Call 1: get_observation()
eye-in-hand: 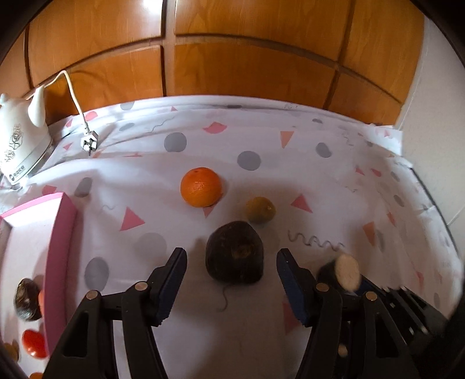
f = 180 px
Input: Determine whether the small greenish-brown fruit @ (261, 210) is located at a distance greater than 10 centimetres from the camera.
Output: Yes.
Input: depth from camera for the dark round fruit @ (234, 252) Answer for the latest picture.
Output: 12.4 centimetres.
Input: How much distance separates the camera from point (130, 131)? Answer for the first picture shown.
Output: 25.6 centimetres.
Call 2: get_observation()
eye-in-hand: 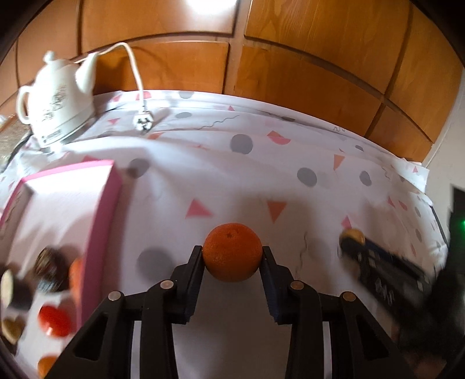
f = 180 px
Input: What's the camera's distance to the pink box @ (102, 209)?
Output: 12.2 centimetres.
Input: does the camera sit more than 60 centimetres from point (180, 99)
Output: No.
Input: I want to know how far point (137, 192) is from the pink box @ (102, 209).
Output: 4.9 centimetres.
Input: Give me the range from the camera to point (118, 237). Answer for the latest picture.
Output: 13.1 centimetres.
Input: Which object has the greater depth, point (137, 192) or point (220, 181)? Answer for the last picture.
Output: Point (220, 181).
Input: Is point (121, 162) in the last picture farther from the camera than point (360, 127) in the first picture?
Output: No.
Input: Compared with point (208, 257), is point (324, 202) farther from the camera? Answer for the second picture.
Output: Yes.
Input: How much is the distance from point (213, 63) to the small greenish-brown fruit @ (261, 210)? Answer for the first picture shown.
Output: 30.9 centimetres.
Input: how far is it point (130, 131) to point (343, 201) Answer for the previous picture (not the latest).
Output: 35.2 centimetres.
